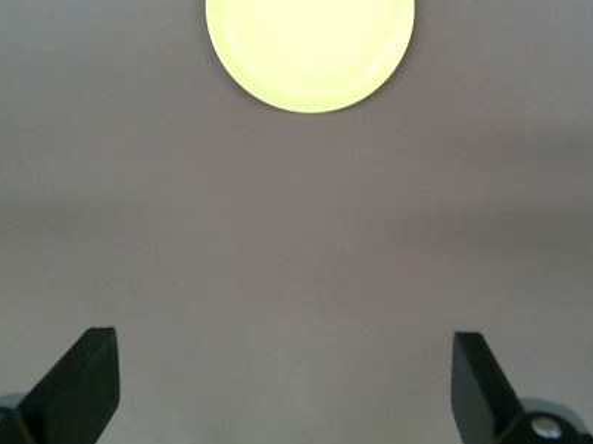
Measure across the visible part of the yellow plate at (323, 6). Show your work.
True span ≈ 18.3 cm
Endpoints: (206, 6), (414, 6)
Apparent span = 414 - 206 = 208 px
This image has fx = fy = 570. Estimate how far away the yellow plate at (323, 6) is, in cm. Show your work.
Distance = focal length * true span / apparent span = 570 * 18.3 / 208 = 50.1 cm
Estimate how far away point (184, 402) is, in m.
0.615
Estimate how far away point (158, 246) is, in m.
0.572
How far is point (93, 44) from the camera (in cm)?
52.6
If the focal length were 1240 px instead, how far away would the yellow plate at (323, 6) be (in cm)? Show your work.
Distance = focal length * true span / apparent span = 1240 * 18.3 / 208 = 109.1 cm
